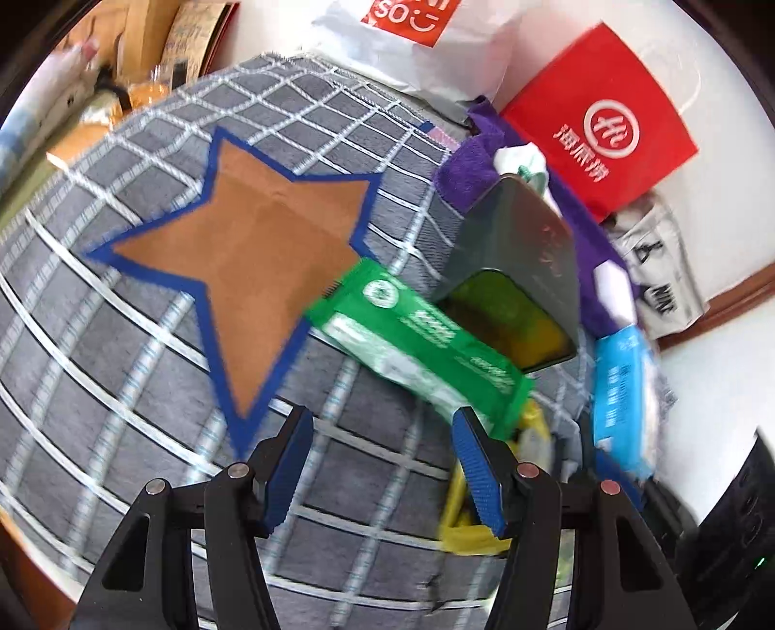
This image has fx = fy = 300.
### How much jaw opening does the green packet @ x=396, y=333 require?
Just about 4.1 centimetres.

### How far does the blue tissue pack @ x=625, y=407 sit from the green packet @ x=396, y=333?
Around 23.4 centimetres, point to point.

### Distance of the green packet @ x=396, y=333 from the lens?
14.3 centimetres from the camera.

